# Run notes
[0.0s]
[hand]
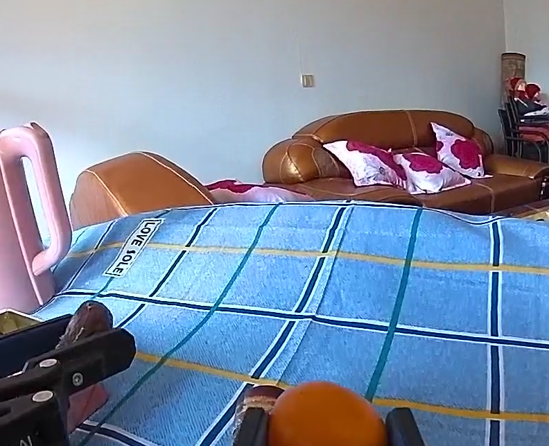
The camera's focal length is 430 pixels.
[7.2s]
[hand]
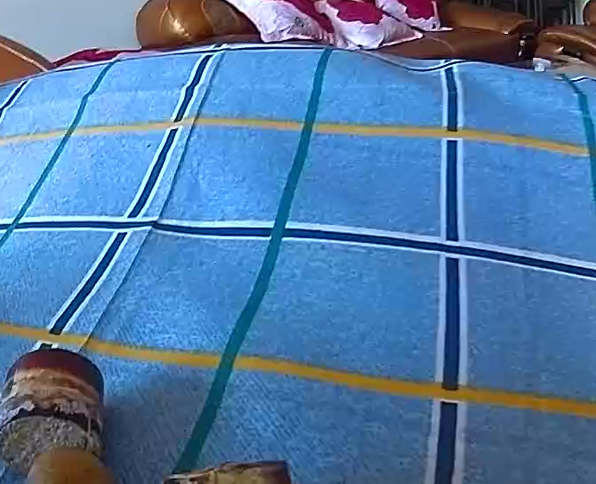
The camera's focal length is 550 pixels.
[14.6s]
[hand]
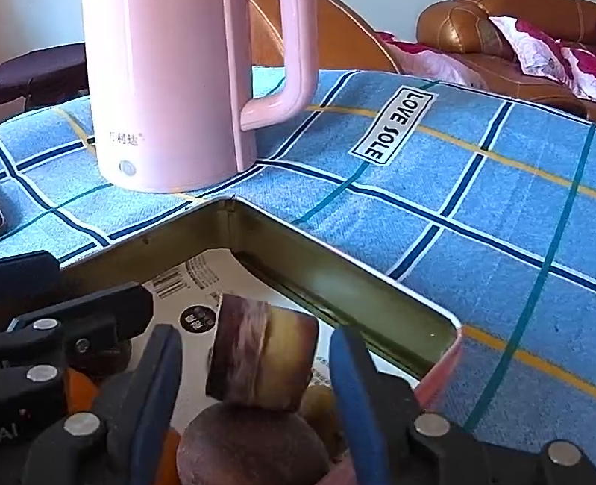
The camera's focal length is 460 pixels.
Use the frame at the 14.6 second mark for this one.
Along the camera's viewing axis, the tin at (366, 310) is 0.21 meters out.
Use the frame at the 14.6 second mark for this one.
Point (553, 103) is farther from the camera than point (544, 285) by 1.44 meters.
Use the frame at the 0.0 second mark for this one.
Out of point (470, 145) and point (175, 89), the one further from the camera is point (470, 145).
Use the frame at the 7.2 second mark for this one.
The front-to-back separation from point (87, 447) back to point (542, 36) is 2.74 meters.
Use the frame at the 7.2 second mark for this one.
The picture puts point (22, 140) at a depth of 0.34 meters.
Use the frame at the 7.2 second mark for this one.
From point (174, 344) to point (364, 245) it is 0.09 meters.
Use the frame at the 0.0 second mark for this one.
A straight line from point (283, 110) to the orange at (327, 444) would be 2.81 meters long.
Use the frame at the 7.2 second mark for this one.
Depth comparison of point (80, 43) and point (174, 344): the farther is point (80, 43).
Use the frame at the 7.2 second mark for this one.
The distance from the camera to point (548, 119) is 0.28 meters.
